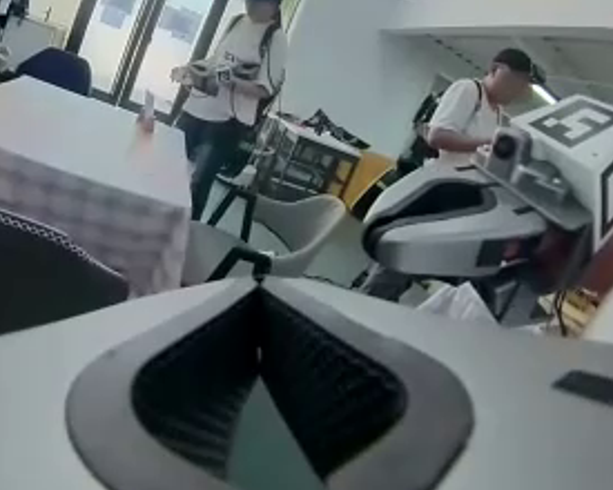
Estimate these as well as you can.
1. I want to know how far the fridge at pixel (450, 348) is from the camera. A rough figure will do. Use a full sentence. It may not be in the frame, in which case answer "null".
null
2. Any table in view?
Yes.
